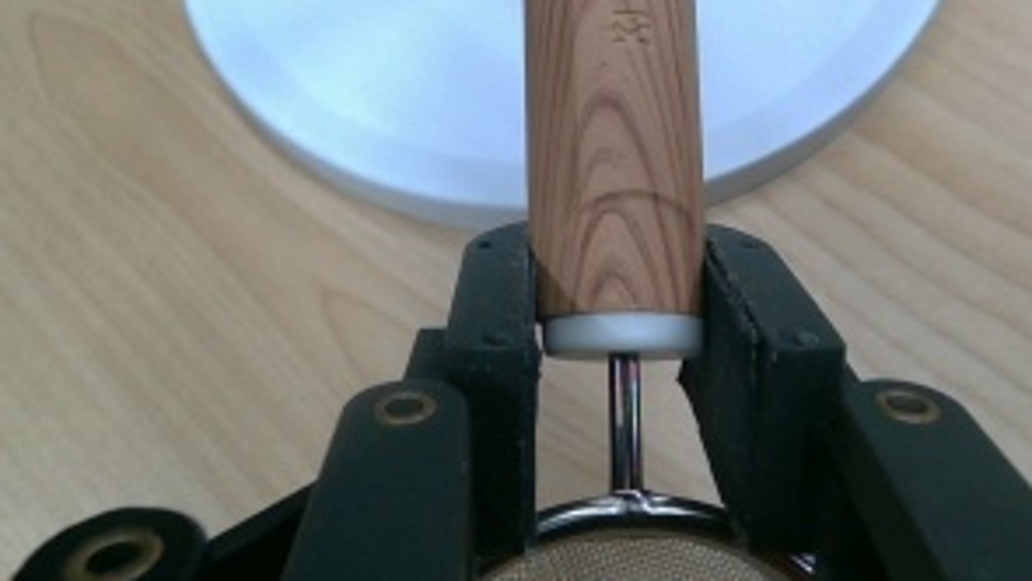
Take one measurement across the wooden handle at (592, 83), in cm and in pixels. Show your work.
Actual span ≈ 2.2 cm
Opposite edges: (530, 85), (694, 82)
Span in pixels = √((694 - 530)² + (85 - 82)²) = 164 px
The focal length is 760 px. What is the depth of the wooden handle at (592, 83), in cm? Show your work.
Distance from the camera = focal length · actual span / span in pixels = 760 · 2.2 / 164 = 10.2 cm
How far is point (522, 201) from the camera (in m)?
0.166
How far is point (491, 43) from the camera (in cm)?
18.4
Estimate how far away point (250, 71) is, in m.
0.185
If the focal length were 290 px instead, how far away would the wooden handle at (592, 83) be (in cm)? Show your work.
Distance from the camera = focal length · actual span / span in pixels = 290 · 2.2 / 164 = 3.9 cm
